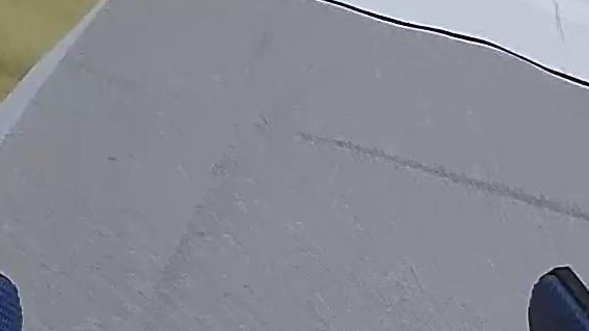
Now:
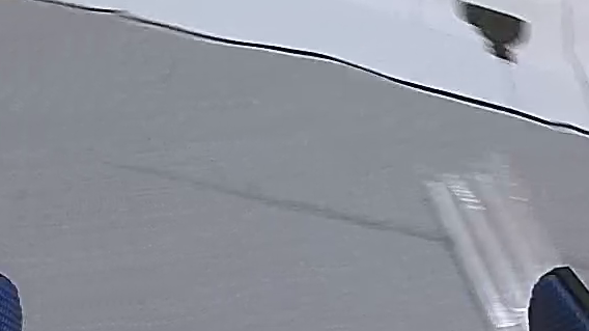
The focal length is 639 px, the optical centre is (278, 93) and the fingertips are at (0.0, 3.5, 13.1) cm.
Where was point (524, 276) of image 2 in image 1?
out of view
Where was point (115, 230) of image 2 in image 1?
[324, 203]
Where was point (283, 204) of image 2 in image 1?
[471, 184]
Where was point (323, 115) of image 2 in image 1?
[494, 101]
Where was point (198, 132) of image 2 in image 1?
[387, 110]
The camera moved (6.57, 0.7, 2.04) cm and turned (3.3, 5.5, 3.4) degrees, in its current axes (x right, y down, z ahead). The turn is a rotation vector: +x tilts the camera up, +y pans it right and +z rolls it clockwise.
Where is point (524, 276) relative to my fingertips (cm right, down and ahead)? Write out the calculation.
Match in image 1: out of view, so can't triangulate
Depth by eye ≈ 27.8 cm
Right of the camera ≈ 11.6 cm
Down from the camera ≈ 8.7 cm
Offset = (right, down, depth) − fingertips = (11.6, 8.7, 27.8) − (0.0, 3.5, 13.1) = (11.6, 5.2, 14.7) cm
Would the fingertips close on that exact spot? no
